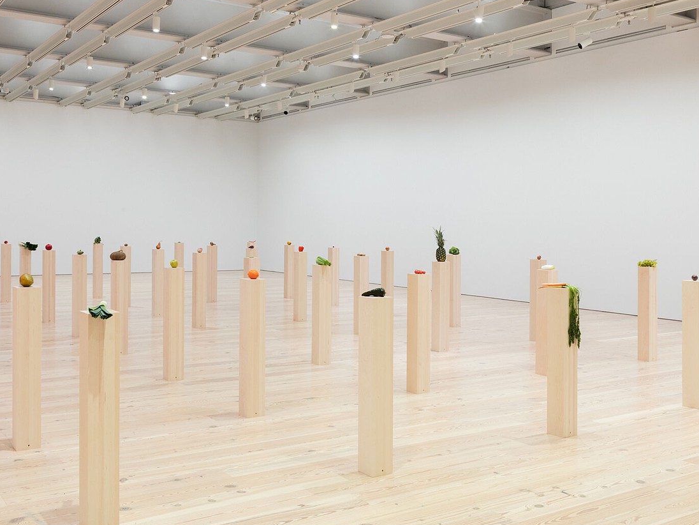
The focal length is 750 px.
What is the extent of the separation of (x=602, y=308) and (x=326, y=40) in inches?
194

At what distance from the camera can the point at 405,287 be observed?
13.6 m

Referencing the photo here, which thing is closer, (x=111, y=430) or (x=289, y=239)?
(x=111, y=430)

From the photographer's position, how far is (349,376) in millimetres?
5604

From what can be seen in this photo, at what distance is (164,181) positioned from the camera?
16.0 metres

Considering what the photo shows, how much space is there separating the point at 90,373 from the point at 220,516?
2.40ft

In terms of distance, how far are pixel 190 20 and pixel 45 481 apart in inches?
274

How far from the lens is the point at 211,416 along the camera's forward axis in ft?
14.5

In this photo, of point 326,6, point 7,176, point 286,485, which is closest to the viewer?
point 286,485

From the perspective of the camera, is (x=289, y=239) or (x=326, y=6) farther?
(x=289, y=239)

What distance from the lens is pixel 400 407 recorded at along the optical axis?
15.4ft

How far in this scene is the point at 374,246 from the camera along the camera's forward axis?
13.8m

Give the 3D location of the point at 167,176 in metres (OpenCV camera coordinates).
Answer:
(-3.89, -1.84, 16.08)

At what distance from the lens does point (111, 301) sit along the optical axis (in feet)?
25.4

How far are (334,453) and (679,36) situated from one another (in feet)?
24.0

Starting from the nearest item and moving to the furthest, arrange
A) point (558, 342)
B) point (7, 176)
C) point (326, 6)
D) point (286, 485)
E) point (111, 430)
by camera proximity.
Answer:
point (111, 430) → point (286, 485) → point (558, 342) → point (326, 6) → point (7, 176)

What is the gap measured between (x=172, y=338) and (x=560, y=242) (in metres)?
6.41

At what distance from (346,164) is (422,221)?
8.34ft

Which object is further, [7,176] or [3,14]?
[7,176]

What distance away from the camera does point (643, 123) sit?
9.15 metres

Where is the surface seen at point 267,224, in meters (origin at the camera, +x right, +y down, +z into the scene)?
(-1.85, -0.86, 17.03)

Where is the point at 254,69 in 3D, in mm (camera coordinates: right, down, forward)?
(-1386, -2827, 10962)

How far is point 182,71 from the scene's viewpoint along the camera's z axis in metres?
10.8
